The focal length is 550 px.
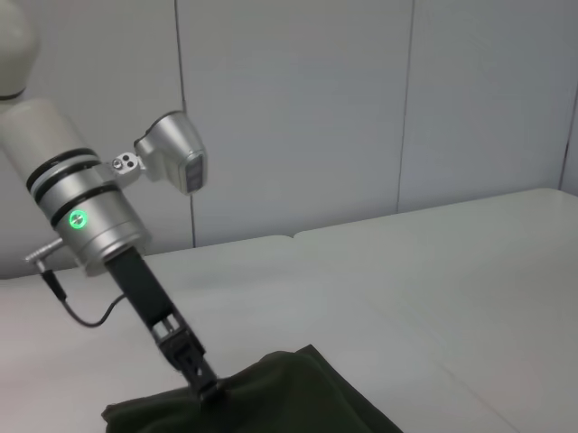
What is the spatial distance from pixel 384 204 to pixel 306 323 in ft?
1.310

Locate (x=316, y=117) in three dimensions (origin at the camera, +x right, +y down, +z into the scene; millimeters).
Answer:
(36, -161, 869)

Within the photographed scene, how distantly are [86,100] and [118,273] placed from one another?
40.2 cm

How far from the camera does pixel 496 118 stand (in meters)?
1.007

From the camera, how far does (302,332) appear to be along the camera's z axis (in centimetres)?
62.5

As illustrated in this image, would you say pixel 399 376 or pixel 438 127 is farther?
pixel 438 127

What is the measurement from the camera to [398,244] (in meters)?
0.854

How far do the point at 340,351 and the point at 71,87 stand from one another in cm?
48.0

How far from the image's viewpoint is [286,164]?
0.879m

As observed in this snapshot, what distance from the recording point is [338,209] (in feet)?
3.113

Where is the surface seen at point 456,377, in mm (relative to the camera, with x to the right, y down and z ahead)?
(162, 159, 549)

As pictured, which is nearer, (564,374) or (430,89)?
(564,374)

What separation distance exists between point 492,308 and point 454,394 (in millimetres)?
185

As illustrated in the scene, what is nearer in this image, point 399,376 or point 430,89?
point 399,376

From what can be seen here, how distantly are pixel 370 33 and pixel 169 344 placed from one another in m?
0.613

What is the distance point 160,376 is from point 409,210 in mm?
600

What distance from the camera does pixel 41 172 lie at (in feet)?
1.335

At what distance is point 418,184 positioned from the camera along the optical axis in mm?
997

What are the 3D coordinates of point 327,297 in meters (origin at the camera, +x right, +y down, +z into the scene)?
(0.043, 0.101, 0.701)

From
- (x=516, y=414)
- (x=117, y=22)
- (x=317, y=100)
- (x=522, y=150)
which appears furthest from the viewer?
(x=522, y=150)

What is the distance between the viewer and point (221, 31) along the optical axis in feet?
2.513

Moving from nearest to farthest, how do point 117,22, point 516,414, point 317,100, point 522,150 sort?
point 516,414 < point 117,22 < point 317,100 < point 522,150

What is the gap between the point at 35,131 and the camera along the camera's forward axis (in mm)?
409
